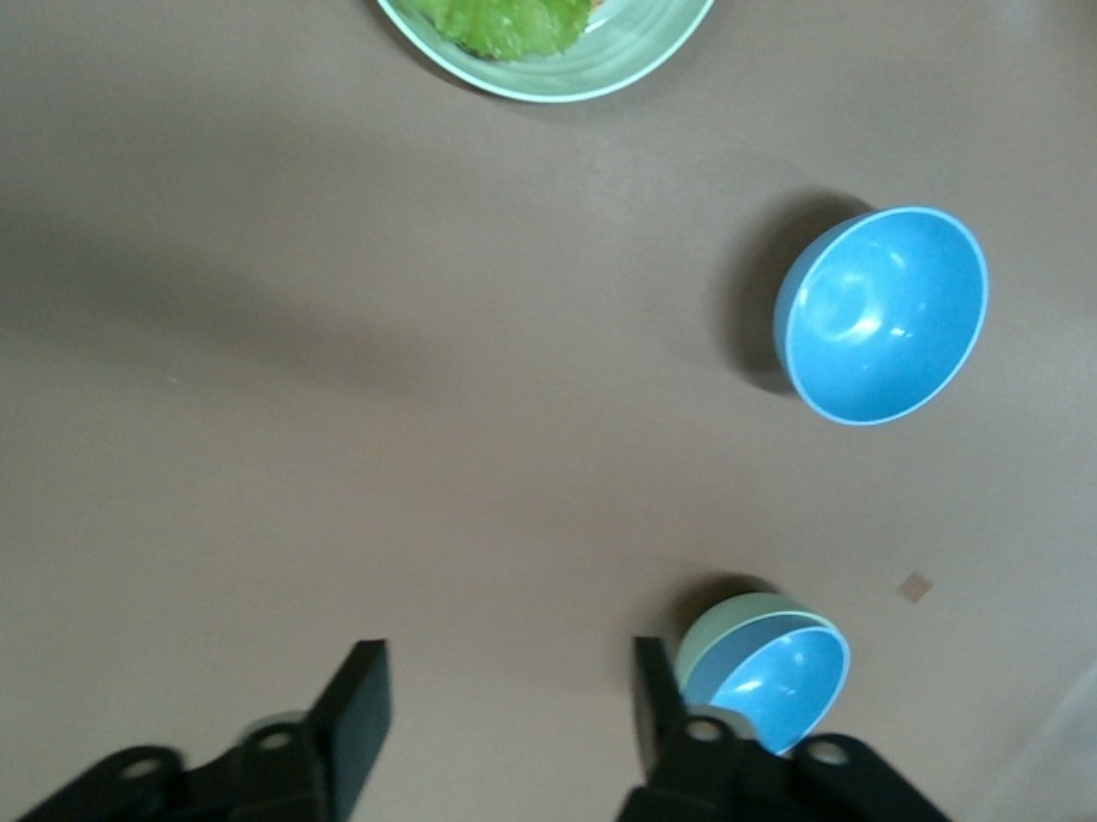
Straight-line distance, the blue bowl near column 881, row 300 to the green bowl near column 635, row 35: 23.1 centimetres.
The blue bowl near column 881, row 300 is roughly 13.2 centimetres across.
